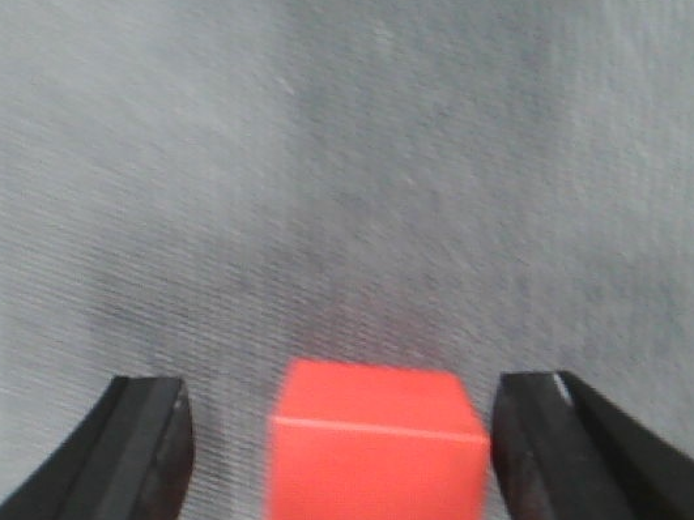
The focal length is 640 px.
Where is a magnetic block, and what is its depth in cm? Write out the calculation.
Position in the image: (379, 452)
Edges: (269, 466), (485, 480)
Span in the image = √((485 − 269)² + (480 − 466)²) = 216 px
True span ≈ 3.2 cm
Distance from the camera = focal length × true span ÷ span in the image = 640 × 3.2 ÷ 216 = 9.5 cm
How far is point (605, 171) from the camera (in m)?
0.122
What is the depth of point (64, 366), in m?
0.128
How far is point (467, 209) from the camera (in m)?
0.123
